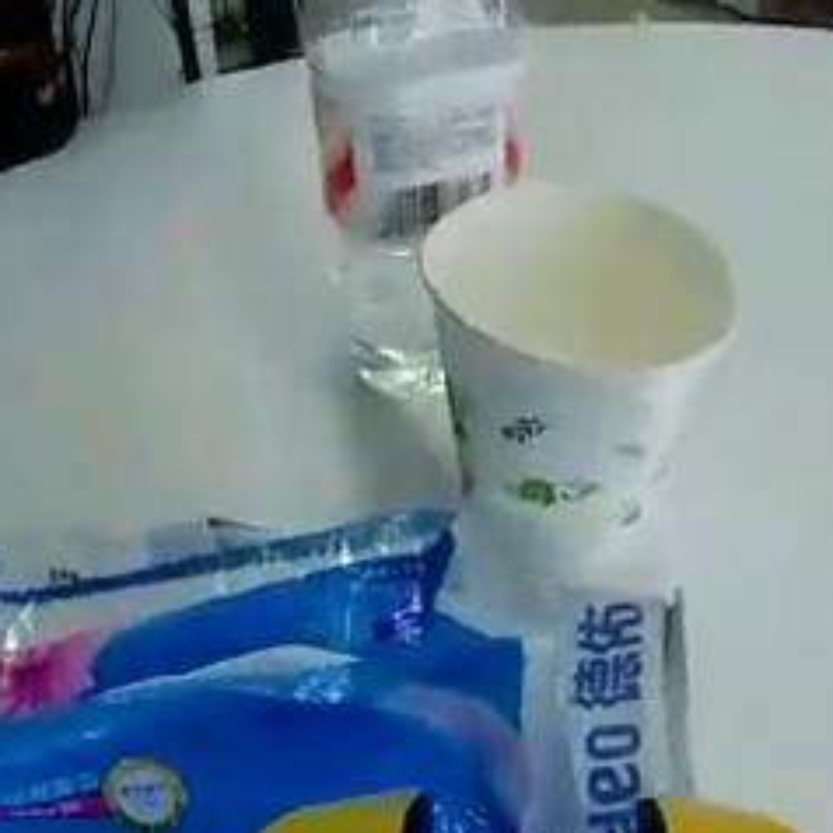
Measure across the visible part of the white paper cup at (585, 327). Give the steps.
Physical span ≈ 8.9 cm
Edges: (559, 188), (625, 531)
Span in the image = √((625 - 559)² + (531 - 188)²) = 349 px
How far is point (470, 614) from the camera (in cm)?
14.9
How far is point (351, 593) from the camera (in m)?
0.165
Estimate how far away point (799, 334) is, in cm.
27.5
